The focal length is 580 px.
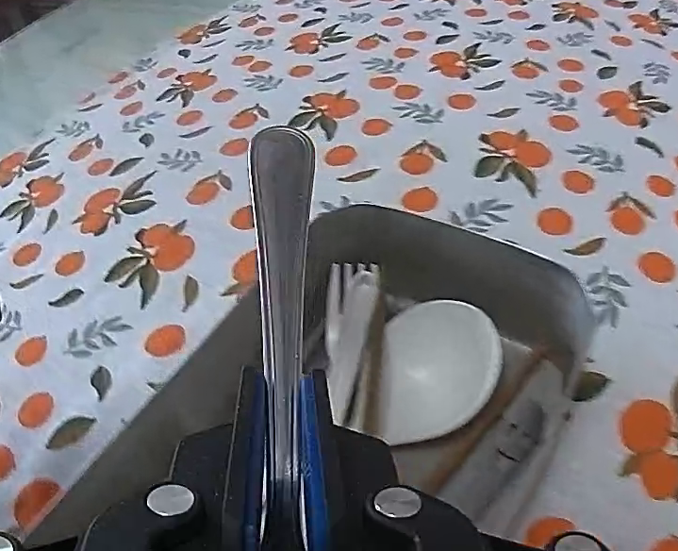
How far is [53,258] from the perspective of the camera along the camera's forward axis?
33.6cm

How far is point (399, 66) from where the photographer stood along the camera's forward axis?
0.440 metres

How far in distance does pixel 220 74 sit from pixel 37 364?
30.6 cm

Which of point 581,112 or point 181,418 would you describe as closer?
point 181,418

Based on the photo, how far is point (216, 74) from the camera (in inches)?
18.83

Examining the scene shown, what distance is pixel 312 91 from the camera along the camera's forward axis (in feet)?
1.409

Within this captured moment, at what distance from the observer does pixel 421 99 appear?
1.315 ft

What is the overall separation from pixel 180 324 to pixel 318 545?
8.80 inches

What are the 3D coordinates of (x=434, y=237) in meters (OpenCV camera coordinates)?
(0.039, -0.015, 0.236)

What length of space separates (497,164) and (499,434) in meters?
0.178

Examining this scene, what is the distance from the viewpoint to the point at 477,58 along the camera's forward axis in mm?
434

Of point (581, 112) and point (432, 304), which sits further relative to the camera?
point (581, 112)

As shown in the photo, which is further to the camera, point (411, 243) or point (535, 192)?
point (535, 192)

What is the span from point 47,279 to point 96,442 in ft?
0.426

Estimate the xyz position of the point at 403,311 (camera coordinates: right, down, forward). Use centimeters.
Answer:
(2.7, 1.5, 24.6)

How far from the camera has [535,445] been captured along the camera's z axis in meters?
0.216

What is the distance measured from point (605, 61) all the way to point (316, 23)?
0.275 meters

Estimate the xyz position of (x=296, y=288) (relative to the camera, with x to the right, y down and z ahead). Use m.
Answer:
(-0.010, 0.003, 0.141)

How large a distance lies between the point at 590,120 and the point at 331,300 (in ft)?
0.764

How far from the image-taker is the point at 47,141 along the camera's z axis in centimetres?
44.6

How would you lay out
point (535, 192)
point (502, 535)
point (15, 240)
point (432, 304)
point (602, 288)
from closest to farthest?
1. point (502, 535)
2. point (432, 304)
3. point (602, 288)
4. point (535, 192)
5. point (15, 240)

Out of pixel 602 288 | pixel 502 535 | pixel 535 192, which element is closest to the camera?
pixel 502 535

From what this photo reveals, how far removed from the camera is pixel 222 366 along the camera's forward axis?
0.218 metres
